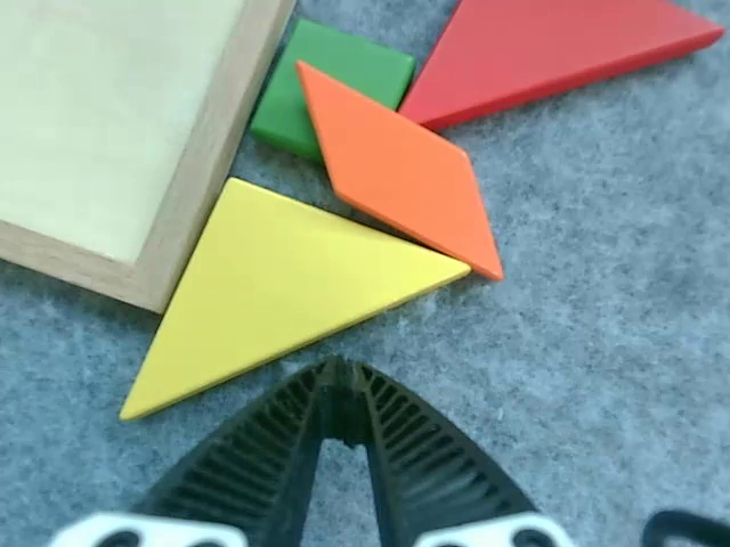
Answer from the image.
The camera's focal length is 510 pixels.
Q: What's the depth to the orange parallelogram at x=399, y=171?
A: About 128 mm from the camera.
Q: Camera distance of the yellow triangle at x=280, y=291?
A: 129 mm, roughly.
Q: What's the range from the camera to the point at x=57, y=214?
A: Somewhere near 141 mm.
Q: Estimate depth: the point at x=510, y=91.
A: 136 mm, roughly.
